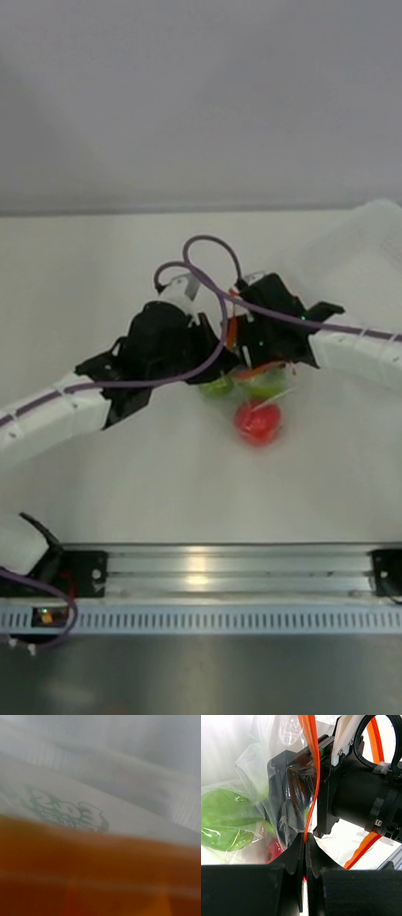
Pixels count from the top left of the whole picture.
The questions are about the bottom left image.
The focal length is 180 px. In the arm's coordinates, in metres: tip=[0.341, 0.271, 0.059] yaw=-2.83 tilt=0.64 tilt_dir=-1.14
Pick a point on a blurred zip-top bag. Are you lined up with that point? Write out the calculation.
Blurred zip-top bag: at (125, 794)
Where the gripper would land, going straight down: (120, 832)
Error right in the image ≈ 0.006 m
Error up in the image ≈ 0.040 m
Image right, in the arm's axes = (cos(yaw), sin(yaw)) = (cos(-2.83), sin(-2.83)) = (-0.952, -0.307)
Image up, in the arm's axes = (-sin(yaw), cos(yaw)) = (0.307, -0.952)
Move = error right × image right + error up × image up = 0.006 × (-0.952, -0.307) + 0.040 × (0.307, -0.952) = (0.007, -0.040) m
New position = tip + move = (0.341, 0.271) + (0.007, -0.040) = (0.348, 0.231) m
Length of the move = √(0.007² + (-0.040)²) = 0.041 m
Lined up (within 0.02 m)? 0.041 ≥ 0.02, so no
